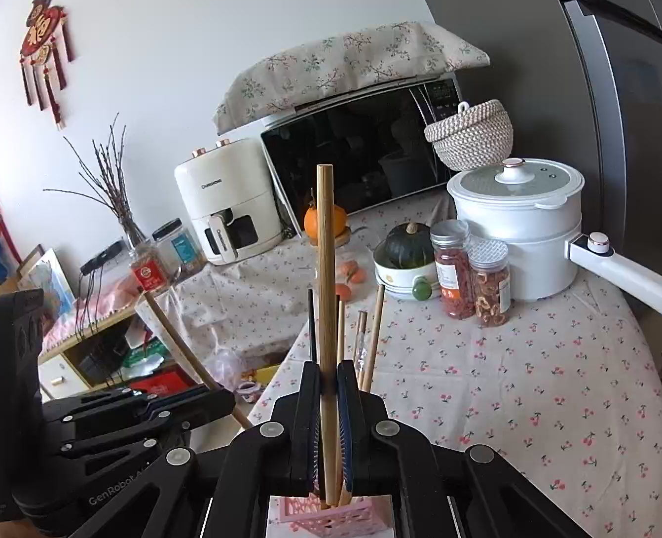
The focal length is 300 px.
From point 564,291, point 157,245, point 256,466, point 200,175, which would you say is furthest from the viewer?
point 157,245

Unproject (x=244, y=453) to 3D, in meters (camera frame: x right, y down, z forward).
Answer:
(-0.023, 0.047, 0.066)

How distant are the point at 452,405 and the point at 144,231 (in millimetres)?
1052

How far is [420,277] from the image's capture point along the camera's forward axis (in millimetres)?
473

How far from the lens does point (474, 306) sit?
1.423 ft

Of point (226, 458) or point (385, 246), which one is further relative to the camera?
point (385, 246)

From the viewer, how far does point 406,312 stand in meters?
0.507

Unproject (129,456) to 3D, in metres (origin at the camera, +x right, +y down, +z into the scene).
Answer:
(-0.086, 0.077, 0.090)

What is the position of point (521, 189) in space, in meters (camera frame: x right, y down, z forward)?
(0.270, -0.119, 0.364)

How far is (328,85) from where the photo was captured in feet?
1.724

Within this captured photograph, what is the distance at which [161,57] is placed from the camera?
27.20 inches

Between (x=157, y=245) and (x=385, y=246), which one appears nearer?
(x=385, y=246)

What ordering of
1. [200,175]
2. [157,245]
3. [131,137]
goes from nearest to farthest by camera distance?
[200,175], [157,245], [131,137]

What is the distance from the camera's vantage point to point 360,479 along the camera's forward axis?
0.199 ft

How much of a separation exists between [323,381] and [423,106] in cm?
63.3

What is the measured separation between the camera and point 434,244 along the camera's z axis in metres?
0.416

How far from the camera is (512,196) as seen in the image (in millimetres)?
348

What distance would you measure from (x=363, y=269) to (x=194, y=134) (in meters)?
0.690

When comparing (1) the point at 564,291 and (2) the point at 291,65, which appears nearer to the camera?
(1) the point at 564,291

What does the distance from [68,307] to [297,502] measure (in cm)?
119.4

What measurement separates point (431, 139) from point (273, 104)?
0.986ft

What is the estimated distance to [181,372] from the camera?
94.8 centimetres

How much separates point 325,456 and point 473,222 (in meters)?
0.390
